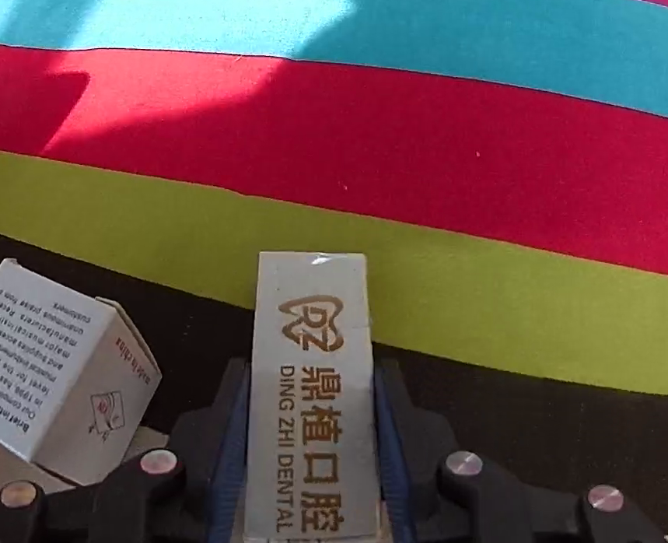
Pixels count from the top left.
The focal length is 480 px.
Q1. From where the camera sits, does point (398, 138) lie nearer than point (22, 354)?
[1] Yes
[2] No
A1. 2

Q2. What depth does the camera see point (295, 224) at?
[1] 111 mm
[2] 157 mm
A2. 2

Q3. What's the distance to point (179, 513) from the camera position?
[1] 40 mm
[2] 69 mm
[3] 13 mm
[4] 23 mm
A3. 2

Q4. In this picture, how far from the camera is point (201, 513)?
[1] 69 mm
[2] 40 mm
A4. 1

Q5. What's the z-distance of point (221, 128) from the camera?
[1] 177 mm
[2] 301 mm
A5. 1

